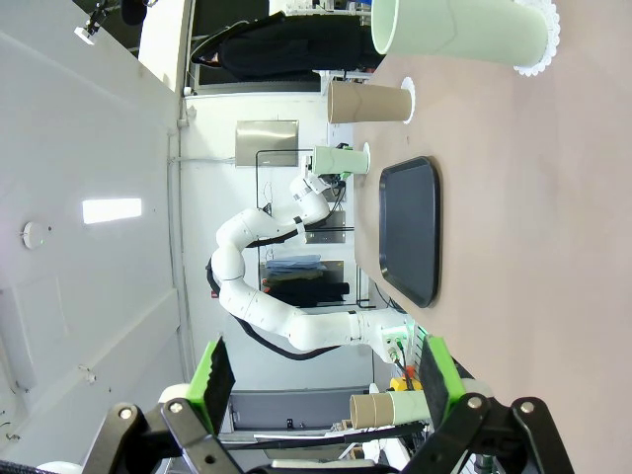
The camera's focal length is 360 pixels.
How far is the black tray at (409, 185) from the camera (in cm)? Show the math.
Physical span: about 26.2 cm
Edge pixels: (409, 161), (409, 298)
Apparent span = 298 - 161 = 137 px
Distance from the camera = focal length * physical span / apparent span = 360 * 26.2 / 137 = 68.8 cm
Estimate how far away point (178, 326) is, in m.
4.072
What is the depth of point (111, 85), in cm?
231.8
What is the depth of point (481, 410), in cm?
8.8
